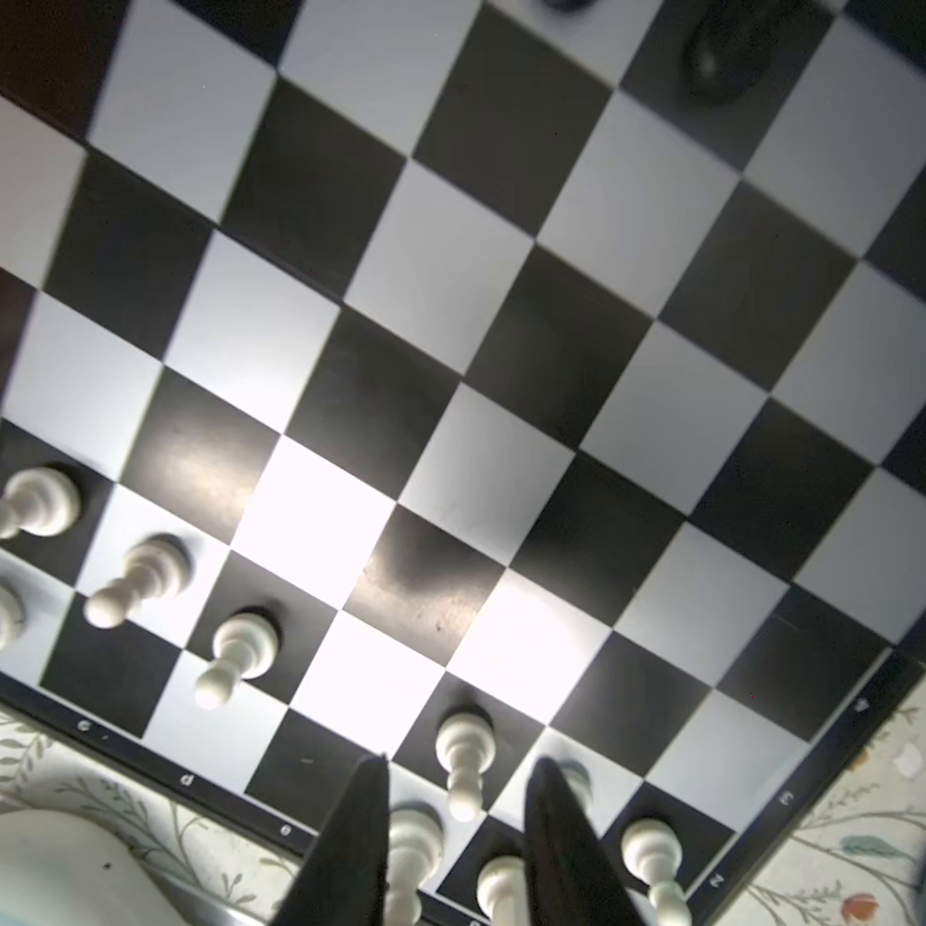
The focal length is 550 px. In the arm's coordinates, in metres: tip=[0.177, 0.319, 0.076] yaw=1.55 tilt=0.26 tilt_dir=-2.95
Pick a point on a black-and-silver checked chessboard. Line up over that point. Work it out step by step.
Black-and-silver checked chessboard: at (566, 378)
Spot straight below the gripper: (464, 640)
Error right in the image ≈ 0.024 m
Error up in the image ≈ 0.064 m
Image right, in the arm's axes = (cos(yaw), sin(yaw)) = (cos(1.55), sin(1.55)) = (0.021, 1.000)
Image up, in the arm's axes = (-sin(yaw), cos(yaw)) = (-1.000, 0.021)
Move = error right × image right + error up × image up = 0.024 × (0.021, 1.000) + 0.064 × (-1.000, 0.021) = (-0.063, 0.025) m
Goal = tip + move = (0.177, 0.319) + (-0.063, 0.025) = (0.114, 0.344) m
Length of the move = √((-0.063)² + 0.025²) = 0.068 m
Lined up before moving (within 0.02 m)? 0.068 ≥ 0.02, so no
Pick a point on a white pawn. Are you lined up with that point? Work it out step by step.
White pawn: at (39, 504)
Spot straight below the gripper: (464, 640)
Error right in the image ≈ -0.101 m
Error up in the image ≈ 0.036 m
Image right, in the arm's axes = (cos(yaw), sin(yaw)) = (cos(1.55), sin(1.55)) = (0.021, 1.000)
Image up, in the arm's axes = (-sin(yaw), cos(yaw)) = (-1.000, 0.021)
Move = error right × image right + error up × image up = -0.101 × (0.021, 1.000) + 0.036 × (-1.000, 0.021) = (-0.038, -0.100) m
Goal = tip + move = (0.177, 0.319) + (-0.038, -0.100) = (0.139, 0.219) m
Length of the move = √((-0.038)² + (-0.100)²) = 0.107 m
Lined up (within 0.02 m)? 0.107 ≥ 0.02, so no
